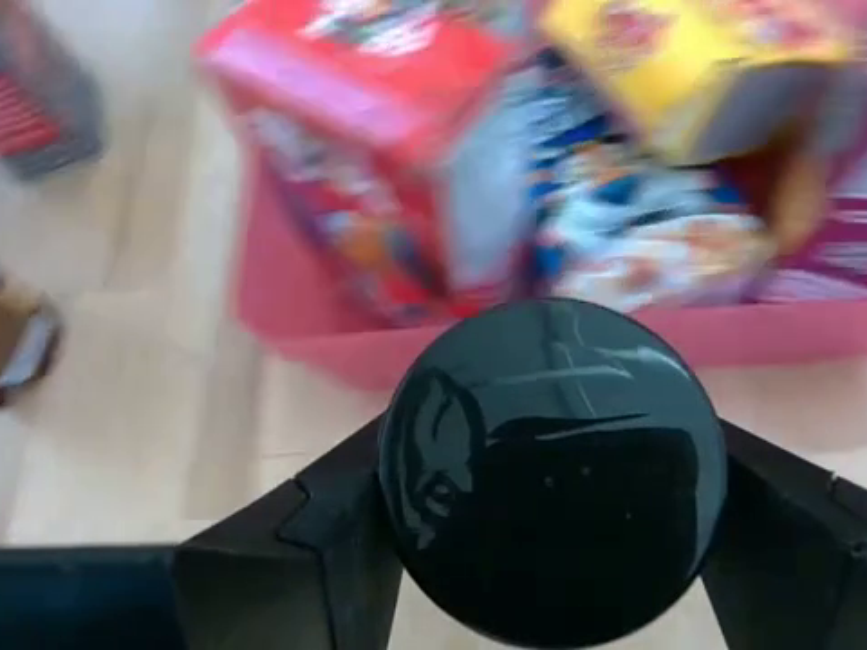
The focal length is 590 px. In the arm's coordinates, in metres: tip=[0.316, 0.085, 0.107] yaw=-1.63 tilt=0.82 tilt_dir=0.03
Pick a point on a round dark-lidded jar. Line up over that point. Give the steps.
Round dark-lidded jar: at (551, 473)
Where the gripper would land: (537, 428)
Offset right in the image: about 0.001 m
Offset up in the image: about -0.016 m
Image right, in the arm's axes = (cos(yaw), sin(yaw)) = (cos(-1.63), sin(-1.63)) = (-0.059, -0.998)
Image up, in the arm's axes = (-sin(yaw), cos(yaw)) = (0.998, -0.059)
Move = offset right * image right + offset up * image up = 0.001 * (-0.059, -0.998) + (-0.016) * (0.998, -0.059) = (-0.016, 0.000) m
Goal = tip + move = (0.316, 0.085) + (-0.016, 0.000) = (0.300, 0.085) m
Distance to move = sqrt((-0.016)^2 + 0.000^2) = 0.016 m
Lined up already (within 0.02 m)? 0.016 < 0.02, so yes
